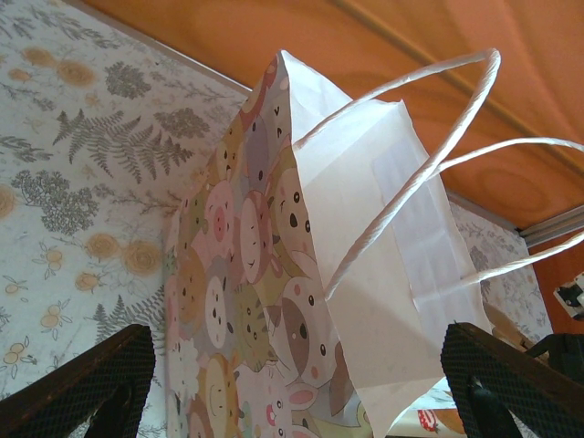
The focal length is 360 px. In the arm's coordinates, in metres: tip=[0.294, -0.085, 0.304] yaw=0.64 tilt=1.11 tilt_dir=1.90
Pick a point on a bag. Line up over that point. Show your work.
Bag: pixel (298, 191)
Going straight down, the gripper lands at: (121, 407)
Offset right in the picture ≈ 0.019 m
Offset up in the picture ≈ 0.076 m
Picture right, in the arm's axes = (cos(yaw), sin(yaw)) = (cos(0.64), sin(0.64)) = (0.802, 0.597)
Picture up, in the arm's axes = (-sin(yaw), cos(yaw)) = (-0.597, 0.802)
Move = offset right × picture right + offset up × picture up = 0.019 × (0.802, 0.597) + 0.076 × (-0.597, 0.802) = (-0.030, 0.072) m
Target = tip + move = (0.294, -0.085) + (-0.030, 0.072) = (0.264, -0.013) m
Length of the move = √((-0.030)² + 0.072²) = 0.078 m
Lined up before moving (within 0.02 m)? 0.078 ≥ 0.02, so no
